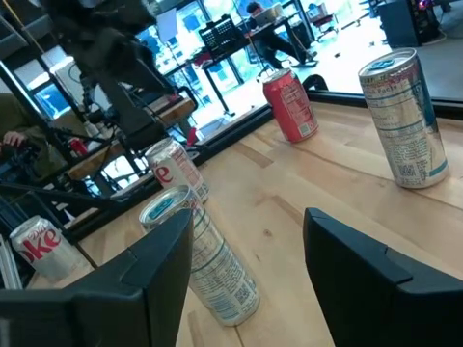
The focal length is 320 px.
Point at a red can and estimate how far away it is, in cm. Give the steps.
Pixel: (285, 91)
Edges: (275, 72), (304, 138)
Size in pixels = sqrt((304 - 275)^2 + (138 - 72)^2) = 72 px
Actual size ≈ 12.5 cm
Distance from the camera = focal length * actual size / size in pixels = 320 * 12.5 / 72 = 55.6 cm
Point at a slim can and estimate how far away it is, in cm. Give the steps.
Pixel: (40, 244)
Edges: (22, 224), (71, 273)
Size in pixels = sqrt((71 - 22)^2 + (273 - 224)^2) = 69 px
Actual size ≈ 11.1 cm
Distance from the camera = focal length * actual size / size in pixels = 320 * 11.1 / 69 = 51.5 cm
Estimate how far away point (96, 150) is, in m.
1.729
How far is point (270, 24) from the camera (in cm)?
360.3
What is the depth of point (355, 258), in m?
0.071
